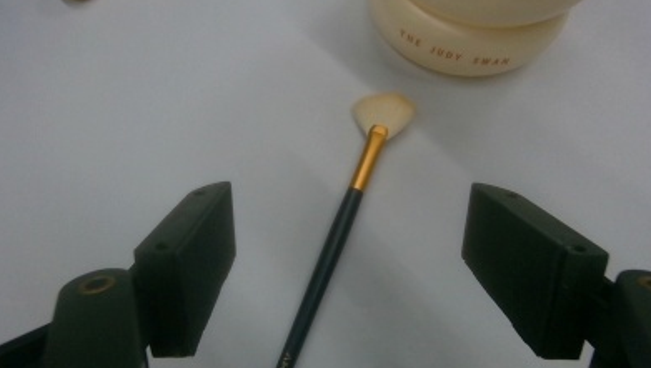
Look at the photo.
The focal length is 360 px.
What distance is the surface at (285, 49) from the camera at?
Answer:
20.1 centimeters
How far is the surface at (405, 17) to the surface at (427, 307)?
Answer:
13.3 centimeters
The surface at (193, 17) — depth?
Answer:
20.9 centimeters
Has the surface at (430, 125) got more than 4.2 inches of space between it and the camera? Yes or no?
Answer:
yes
